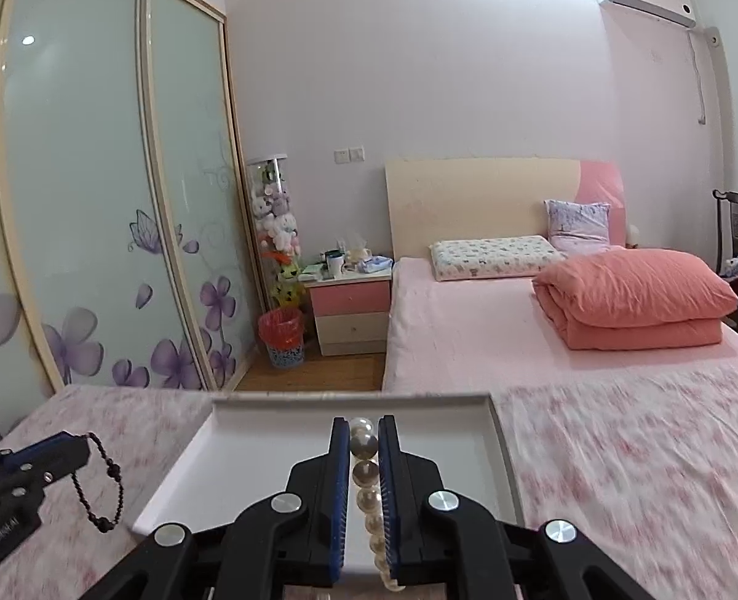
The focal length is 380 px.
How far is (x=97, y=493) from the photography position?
30.0 cm

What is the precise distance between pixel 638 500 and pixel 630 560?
66 millimetres

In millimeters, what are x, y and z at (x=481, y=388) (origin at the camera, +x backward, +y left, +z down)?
(-963, -300, 231)

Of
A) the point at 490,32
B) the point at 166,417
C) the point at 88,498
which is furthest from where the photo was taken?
the point at 490,32

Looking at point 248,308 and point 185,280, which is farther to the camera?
point 248,308

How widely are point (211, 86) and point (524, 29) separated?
1891 millimetres

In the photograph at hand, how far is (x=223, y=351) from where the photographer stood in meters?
1.88

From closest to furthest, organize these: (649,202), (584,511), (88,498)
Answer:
1. (584,511)
2. (88,498)
3. (649,202)

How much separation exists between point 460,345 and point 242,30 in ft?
7.57

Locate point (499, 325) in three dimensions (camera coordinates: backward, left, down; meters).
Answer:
(-1.290, -0.463, 0.086)

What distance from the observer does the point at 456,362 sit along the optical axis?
110.3 cm

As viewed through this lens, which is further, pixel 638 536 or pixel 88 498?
pixel 88 498

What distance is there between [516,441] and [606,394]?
0.15m

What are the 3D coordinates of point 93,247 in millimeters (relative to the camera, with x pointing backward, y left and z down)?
(-1050, 946, -205)

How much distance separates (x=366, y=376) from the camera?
1.92 metres

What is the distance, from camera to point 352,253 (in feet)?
7.14

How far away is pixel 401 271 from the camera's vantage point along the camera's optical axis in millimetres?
1988

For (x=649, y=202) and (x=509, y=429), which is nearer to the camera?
(x=509, y=429)

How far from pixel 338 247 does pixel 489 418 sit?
201.7cm

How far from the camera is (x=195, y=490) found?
0.31 metres

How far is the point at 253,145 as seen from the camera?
2.15 metres

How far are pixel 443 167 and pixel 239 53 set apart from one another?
1496 mm

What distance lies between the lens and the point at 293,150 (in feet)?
7.04
